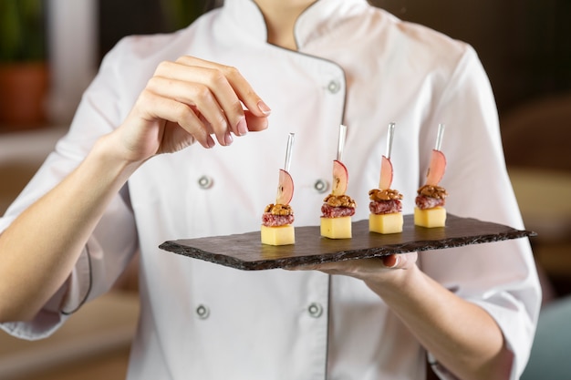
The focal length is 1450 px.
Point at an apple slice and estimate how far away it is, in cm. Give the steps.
Pixel: (436, 168)
Edge pixels: (432, 185), (440, 150)
Apparent size = √((440 − 432)² + (185 − 150)²) = 36 px
True size ≈ 3.1 cm
Depth = focal length × true size / apparent size = 1450 × 3.1 / 36 = 124.9 cm
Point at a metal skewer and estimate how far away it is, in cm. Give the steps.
Pixel: (289, 151)
Edge pixels: (285, 170), (292, 133)
Apparent size = √((292 − 285)² + (170 − 133)²) = 38 px
True size ≈ 3.0 cm
Depth = focal length × true size / apparent size = 1450 × 3.0 / 38 = 114.5 cm
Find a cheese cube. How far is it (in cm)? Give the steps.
Pixel: (386, 222)
Edge pixels: (368, 223), (403, 221)
Apparent size = √((403 − 368)² + (223 − 221)²) = 35 px
True size ≈ 2.9 cm
Depth = focal length × true size / apparent size = 1450 × 2.9 / 35 = 120.1 cm
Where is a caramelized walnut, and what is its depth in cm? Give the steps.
Pixel: (384, 194)
Edge pixels: (368, 194), (401, 195)
Apparent size = √((401 − 368)² + (195 − 194)²) = 33 px
True size ≈ 2.8 cm
Depth = focal length × true size / apparent size = 1450 × 2.8 / 33 = 123.0 cm
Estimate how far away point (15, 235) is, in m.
1.248
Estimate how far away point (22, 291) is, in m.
1.257
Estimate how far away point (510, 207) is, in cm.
131.1
